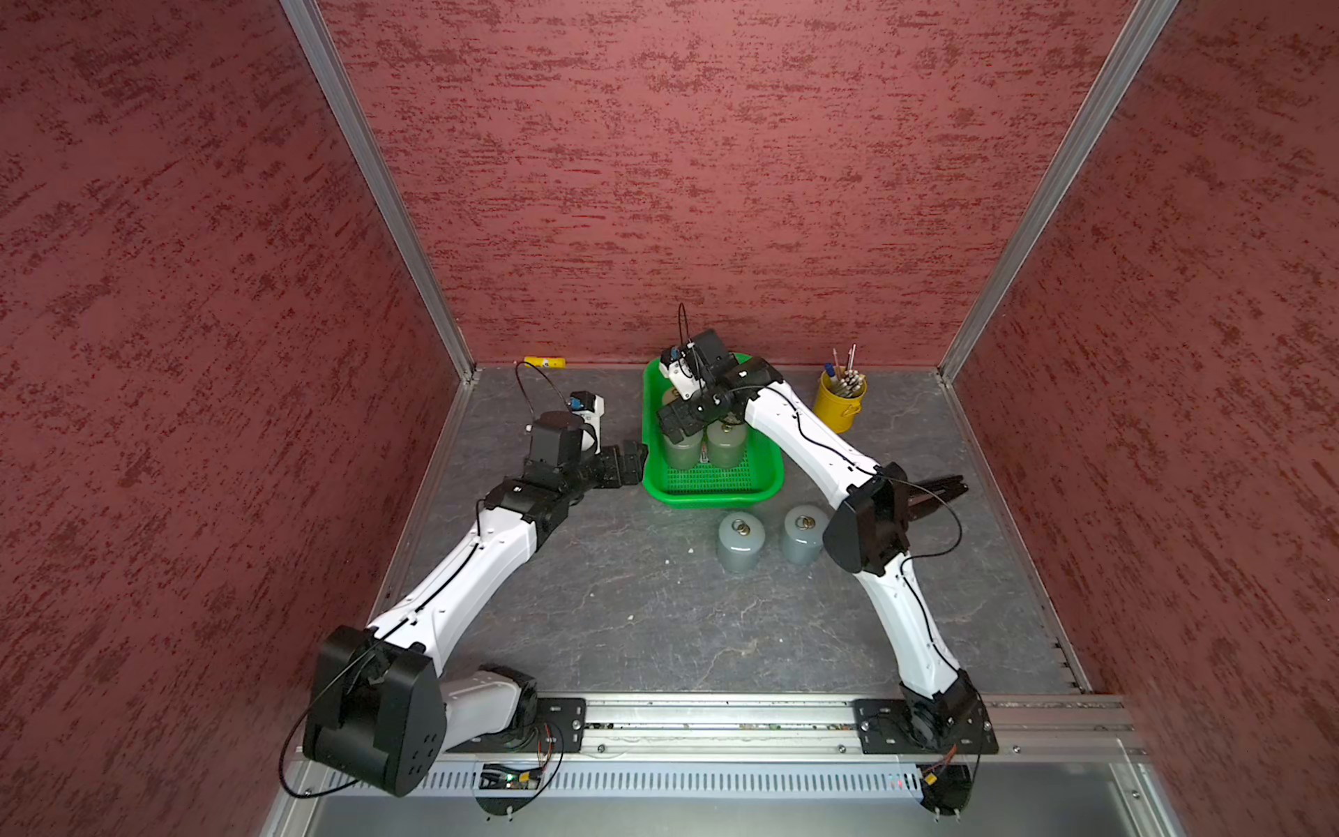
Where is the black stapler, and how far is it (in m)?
(942, 489), 0.998 m
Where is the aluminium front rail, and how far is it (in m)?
(660, 724), 0.768 m
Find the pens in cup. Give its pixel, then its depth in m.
(847, 382), 0.977 m
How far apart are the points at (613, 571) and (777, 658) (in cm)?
31.4
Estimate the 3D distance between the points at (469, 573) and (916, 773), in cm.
69.3
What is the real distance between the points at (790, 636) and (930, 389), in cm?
69.7
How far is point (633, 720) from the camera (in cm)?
76.8
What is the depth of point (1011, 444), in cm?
104.5
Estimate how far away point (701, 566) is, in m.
0.92
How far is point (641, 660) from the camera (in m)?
0.82
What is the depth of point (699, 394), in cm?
80.8
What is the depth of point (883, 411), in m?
1.16
